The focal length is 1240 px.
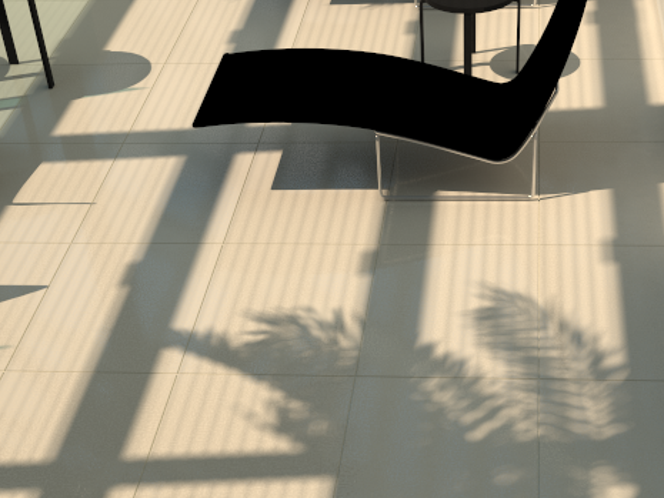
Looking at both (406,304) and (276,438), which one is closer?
(276,438)

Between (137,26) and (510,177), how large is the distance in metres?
3.43

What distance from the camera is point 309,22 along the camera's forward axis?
9184 millimetres

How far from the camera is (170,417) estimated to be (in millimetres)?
5465

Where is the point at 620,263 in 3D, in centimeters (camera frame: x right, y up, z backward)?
(143, -7, -626)

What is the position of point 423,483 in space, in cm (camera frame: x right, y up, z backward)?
(37, -93, -497)

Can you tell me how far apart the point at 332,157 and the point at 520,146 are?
48.3 inches

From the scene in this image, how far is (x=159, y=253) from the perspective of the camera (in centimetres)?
667

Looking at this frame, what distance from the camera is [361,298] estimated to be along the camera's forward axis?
6.16 metres

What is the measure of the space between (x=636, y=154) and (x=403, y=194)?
1357 mm

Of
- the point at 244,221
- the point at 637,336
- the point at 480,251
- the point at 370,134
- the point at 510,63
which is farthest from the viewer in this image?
the point at 510,63

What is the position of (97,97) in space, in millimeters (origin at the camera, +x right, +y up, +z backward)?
(-1481, 925, -8359)

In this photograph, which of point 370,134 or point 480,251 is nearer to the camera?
point 480,251

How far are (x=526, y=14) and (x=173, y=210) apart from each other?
3.27 meters

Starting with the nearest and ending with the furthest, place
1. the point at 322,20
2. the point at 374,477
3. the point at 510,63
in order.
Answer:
the point at 374,477, the point at 510,63, the point at 322,20

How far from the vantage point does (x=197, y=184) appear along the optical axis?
7273 millimetres

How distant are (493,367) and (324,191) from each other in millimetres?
1872

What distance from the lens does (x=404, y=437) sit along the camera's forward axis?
523cm

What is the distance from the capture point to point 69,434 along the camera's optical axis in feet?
17.8

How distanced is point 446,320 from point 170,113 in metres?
2.87

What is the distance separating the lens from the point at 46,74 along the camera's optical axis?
27.8 feet

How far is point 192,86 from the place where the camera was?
841 centimetres

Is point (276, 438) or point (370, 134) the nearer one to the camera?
point (276, 438)
